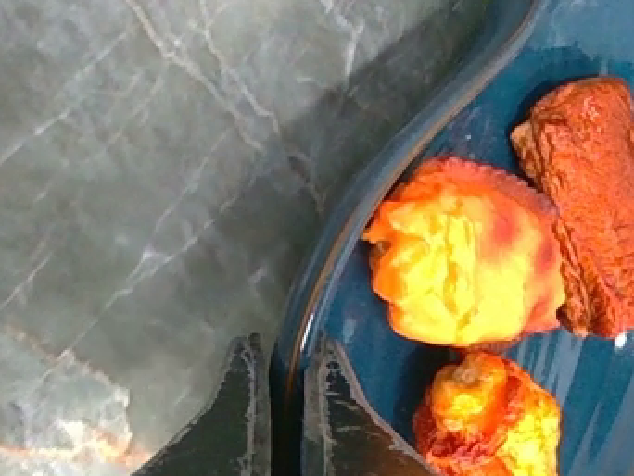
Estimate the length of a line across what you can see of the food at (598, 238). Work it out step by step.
Physical size ≈ 5.9 cm
Edge pixels: (564, 86), (620, 331)
Apparent size = √((620 - 564)² + (331 - 86)²) = 251 px
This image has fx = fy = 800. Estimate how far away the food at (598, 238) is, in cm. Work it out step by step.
Depth = focal length × physical size / apparent size = 800 × 5.9 / 251 = 18.8 cm
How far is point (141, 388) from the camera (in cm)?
16.0
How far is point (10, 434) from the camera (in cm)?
14.6
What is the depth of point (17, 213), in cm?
13.6
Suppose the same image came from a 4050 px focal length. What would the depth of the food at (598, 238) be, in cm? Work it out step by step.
Depth = focal length × physical size / apparent size = 4050 × 5.9 / 251 = 95.2 cm
